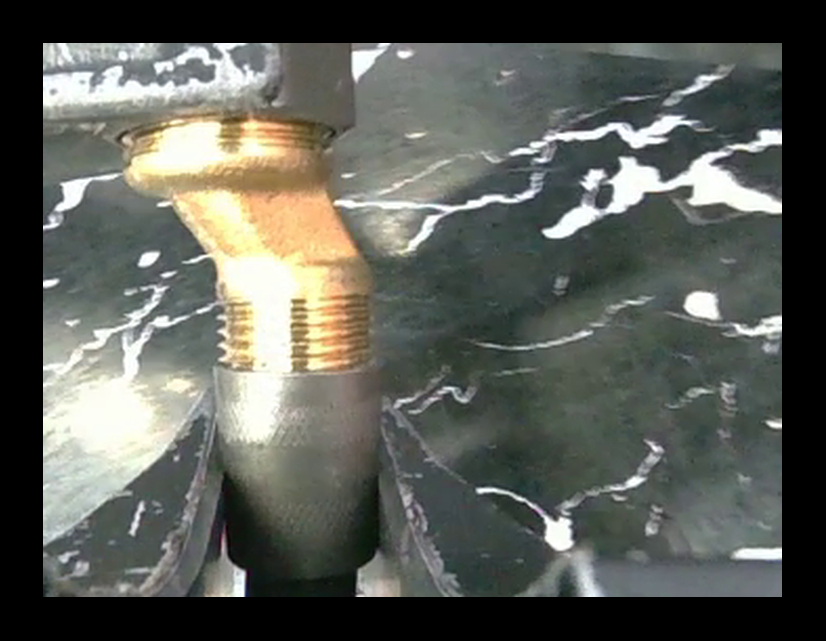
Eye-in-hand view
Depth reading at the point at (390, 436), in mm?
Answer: 117
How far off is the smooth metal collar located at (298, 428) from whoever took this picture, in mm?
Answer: 98
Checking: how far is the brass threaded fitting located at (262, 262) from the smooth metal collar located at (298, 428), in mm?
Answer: 20
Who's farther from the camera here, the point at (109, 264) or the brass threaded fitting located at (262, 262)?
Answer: point at (109, 264)
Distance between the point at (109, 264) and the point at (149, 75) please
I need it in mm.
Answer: 144
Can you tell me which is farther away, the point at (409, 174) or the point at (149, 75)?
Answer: point at (409, 174)
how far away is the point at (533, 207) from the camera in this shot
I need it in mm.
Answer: 193
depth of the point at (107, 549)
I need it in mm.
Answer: 76
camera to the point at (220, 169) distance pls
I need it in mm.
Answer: 88
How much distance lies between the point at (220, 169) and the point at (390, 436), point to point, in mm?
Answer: 48
